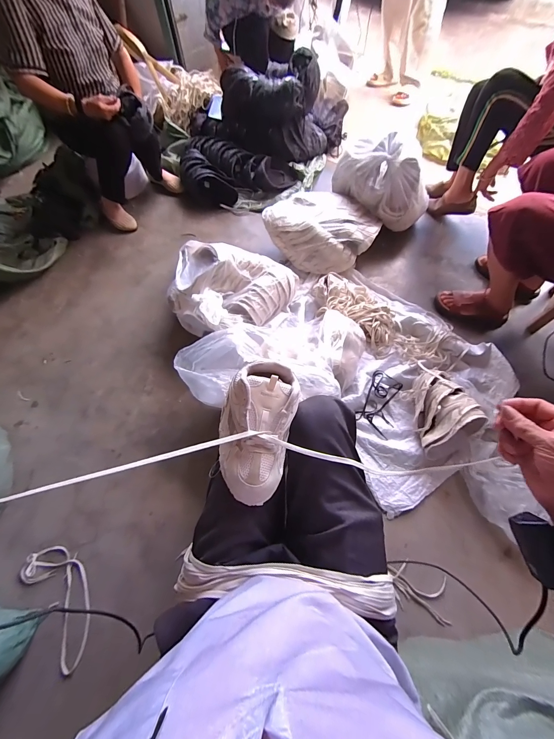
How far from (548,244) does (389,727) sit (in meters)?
1.083

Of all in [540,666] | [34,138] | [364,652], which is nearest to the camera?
[364,652]

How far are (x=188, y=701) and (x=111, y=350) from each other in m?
1.203

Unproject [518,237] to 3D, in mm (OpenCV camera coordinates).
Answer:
(685, -375, 835)

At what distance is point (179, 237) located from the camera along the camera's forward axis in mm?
1403

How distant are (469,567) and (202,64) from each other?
9.563 ft

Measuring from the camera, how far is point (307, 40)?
1984 mm

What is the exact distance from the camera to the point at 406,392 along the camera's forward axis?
3.418ft

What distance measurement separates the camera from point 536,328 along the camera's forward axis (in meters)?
1.139

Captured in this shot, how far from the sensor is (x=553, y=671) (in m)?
0.585

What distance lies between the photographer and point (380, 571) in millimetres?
446

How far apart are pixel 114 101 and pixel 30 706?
185.2cm

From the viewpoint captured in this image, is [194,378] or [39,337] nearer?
[194,378]

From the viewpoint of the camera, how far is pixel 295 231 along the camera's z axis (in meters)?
1.187

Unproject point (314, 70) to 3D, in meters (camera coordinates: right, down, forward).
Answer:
(0.174, -1.386, 1.361)

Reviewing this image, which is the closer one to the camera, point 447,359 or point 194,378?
point 194,378

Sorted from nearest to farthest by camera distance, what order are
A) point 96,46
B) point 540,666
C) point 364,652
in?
point 364,652, point 540,666, point 96,46

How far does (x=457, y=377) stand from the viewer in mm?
1040

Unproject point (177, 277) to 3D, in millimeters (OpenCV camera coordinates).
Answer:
(-368, -338, 1085)

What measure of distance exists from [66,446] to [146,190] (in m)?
1.378

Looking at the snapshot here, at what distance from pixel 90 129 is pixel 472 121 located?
151.2 centimetres

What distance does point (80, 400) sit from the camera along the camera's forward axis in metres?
1.101

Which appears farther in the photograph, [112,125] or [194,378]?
[112,125]
